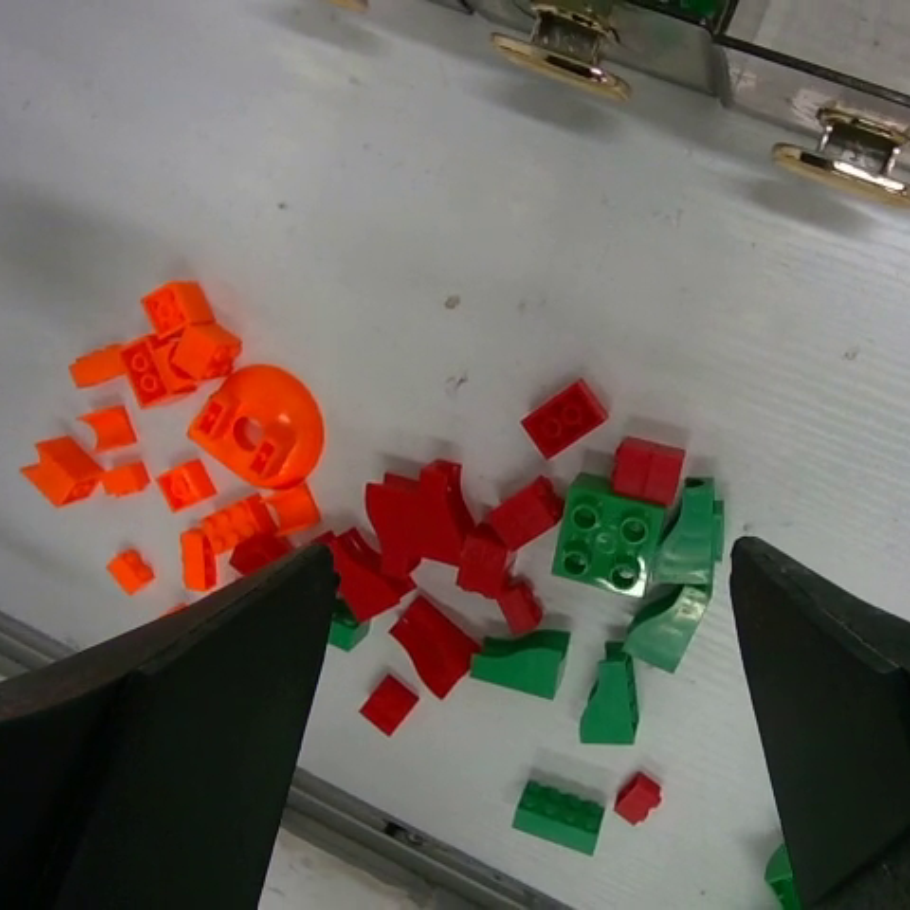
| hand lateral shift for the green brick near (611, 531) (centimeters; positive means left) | -2.3 |
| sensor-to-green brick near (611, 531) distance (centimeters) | 24.0 |
